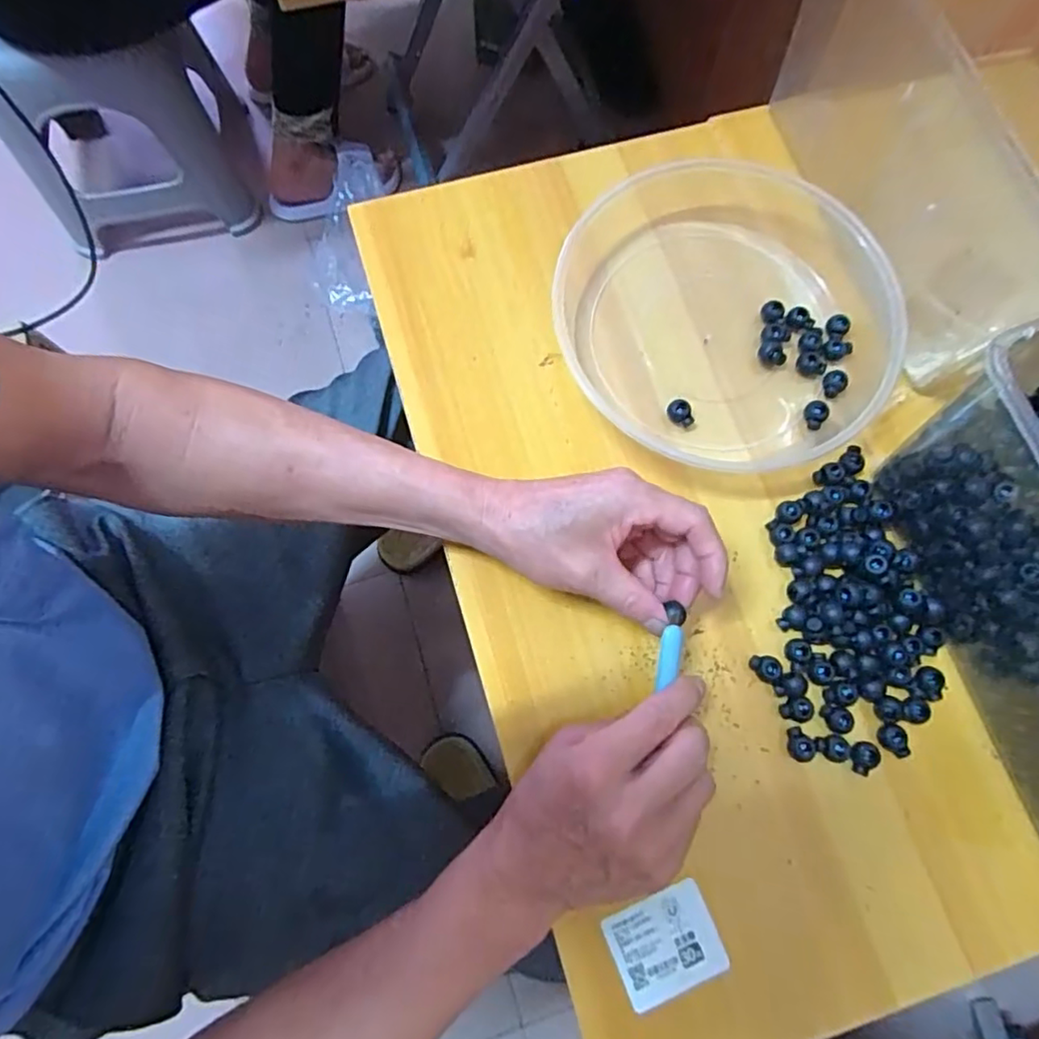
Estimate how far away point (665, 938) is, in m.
0.334
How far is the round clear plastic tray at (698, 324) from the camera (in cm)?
41.5
